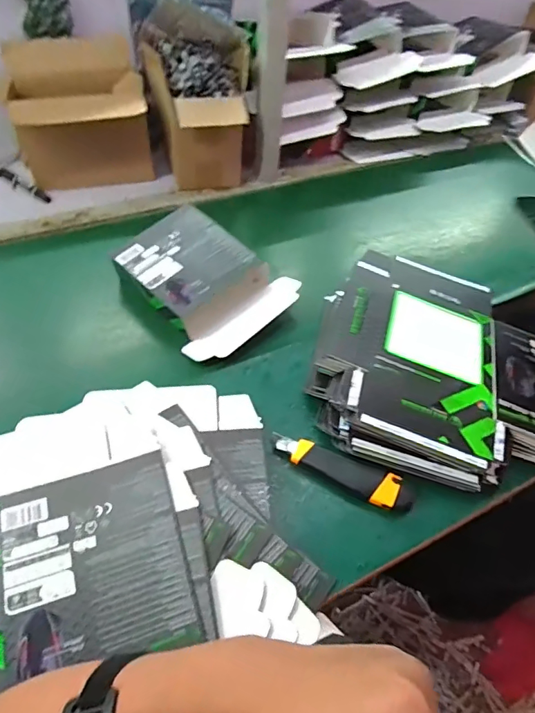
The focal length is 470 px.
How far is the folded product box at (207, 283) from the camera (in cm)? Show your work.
Endpoints: (162, 218), (257, 335)
True size ≈ 22.2 cm
Size in pixels = √((257 − 162)² + (335 − 218)²) = 151 px
Distance from the camera = focal length × true size ÷ size in pixels = 470 × 22.2 ÷ 151 = 69.1 cm
